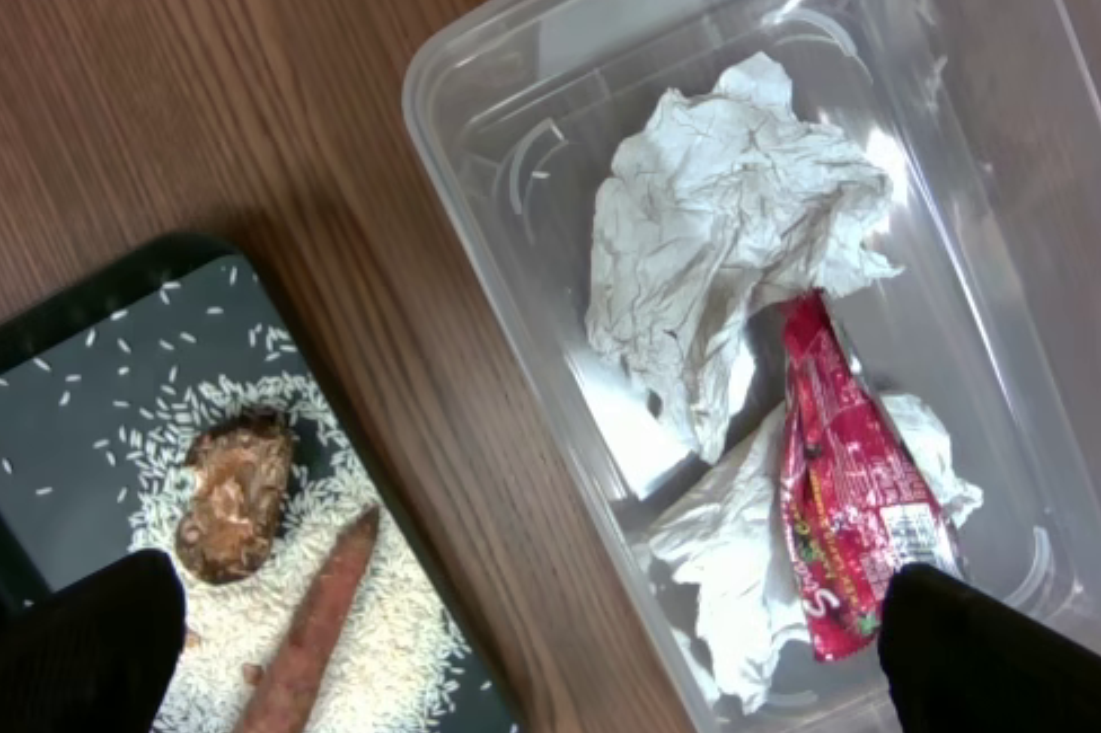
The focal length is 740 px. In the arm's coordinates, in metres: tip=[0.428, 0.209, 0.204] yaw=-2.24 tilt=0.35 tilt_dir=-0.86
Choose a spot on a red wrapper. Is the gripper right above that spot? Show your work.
Red wrapper: at (865, 524)
Spot straight below the gripper: (498, 355)
Gap right in the image ≈ 0.135 m
Gap up in the image ≈ -0.056 m
Image right, in the arm's axes = (cos(yaw), sin(yaw)) = (cos(-2.24), sin(-2.24)) = (-0.620, -0.784)
Image up, in the arm's axes = (-sin(yaw), cos(yaw)) = (0.784, -0.620)
Move = gap right · image right + gap up · image up = 0.135 · (-0.620, -0.784) + (-0.056) · (0.784, -0.620) = (-0.128, -0.071) m
New position = tip + move = (0.428, 0.209) + (-0.128, -0.071) = (0.300, 0.138) m
Length of the move = √((-0.128)² + (-0.071)²) = 0.146 m
Lined up (within 0.02 m)? 0.146 ≥ 0.02, so no
